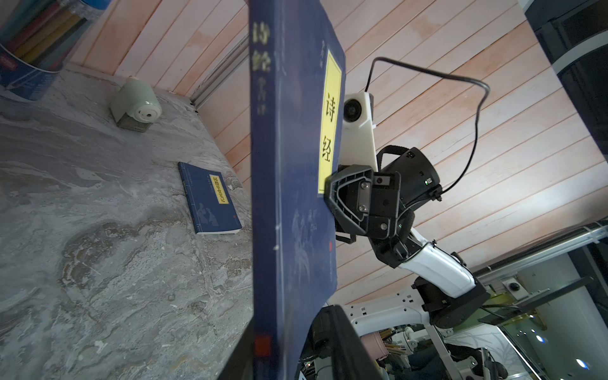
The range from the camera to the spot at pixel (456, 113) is 64.2 cm.
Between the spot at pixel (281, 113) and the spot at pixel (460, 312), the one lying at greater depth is the spot at pixel (460, 312).
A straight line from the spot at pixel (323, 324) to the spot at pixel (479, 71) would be 77.8 cm long.
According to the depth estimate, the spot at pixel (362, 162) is 22.7 cm from the camera.
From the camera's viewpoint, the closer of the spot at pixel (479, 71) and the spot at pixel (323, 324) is the spot at pixel (323, 324).
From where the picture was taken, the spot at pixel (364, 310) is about 49.9 cm away.
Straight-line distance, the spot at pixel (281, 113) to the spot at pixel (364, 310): 53.9 cm.
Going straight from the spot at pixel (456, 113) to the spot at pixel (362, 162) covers 61.6 cm.
